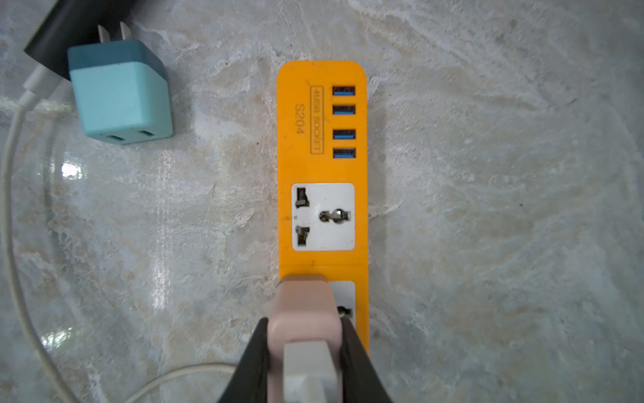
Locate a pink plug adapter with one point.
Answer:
[301, 313]

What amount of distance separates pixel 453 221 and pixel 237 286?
0.502 ft

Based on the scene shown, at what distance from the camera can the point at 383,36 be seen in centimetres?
15.1

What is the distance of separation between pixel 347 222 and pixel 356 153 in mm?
35

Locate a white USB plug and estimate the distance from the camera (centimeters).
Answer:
(308,370), 6.4 centimeters

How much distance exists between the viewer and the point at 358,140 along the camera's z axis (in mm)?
121

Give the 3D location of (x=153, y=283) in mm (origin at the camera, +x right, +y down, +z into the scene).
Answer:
(-102, 50, 148)

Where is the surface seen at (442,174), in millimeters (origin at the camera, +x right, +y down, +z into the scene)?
(92, -17, 154)

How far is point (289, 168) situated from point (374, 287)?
9.6 cm

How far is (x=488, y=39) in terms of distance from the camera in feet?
0.505

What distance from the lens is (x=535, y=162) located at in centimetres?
15.6

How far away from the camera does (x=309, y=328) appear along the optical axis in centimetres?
7.8

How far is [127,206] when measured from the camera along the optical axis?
0.481ft

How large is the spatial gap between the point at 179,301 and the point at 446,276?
181mm

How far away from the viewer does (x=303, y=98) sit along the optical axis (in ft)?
0.392

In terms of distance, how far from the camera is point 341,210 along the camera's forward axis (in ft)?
0.396
